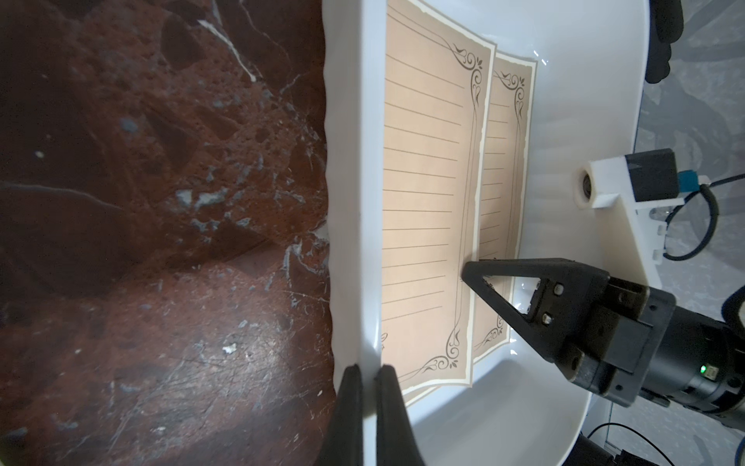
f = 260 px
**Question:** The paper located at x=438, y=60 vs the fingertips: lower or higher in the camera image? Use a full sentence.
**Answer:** In the camera image, the paper located at x=438, y=60 appears higher than the fingertips.

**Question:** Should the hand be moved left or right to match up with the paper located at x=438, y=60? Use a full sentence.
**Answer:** To grasp the paper located at x=438, y=60, the jaws have to slide right.

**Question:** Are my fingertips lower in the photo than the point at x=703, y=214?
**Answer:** Yes.

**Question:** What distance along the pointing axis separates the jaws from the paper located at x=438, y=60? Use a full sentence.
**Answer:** The forward offset of the paper located at x=438, y=60 from the gripper's fingertips along the gripper's axis is 5.4 inches.

